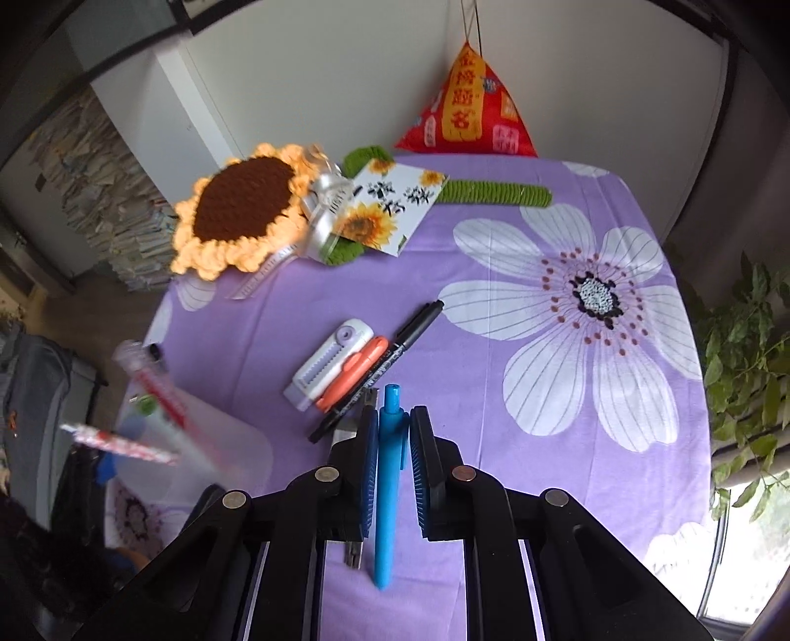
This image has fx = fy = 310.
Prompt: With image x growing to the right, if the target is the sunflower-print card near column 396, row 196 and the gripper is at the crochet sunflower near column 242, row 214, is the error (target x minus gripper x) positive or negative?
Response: Positive

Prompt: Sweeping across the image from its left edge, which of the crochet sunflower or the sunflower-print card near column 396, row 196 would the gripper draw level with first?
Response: The crochet sunflower

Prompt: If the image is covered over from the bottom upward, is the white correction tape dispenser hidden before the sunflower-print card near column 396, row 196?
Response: Yes

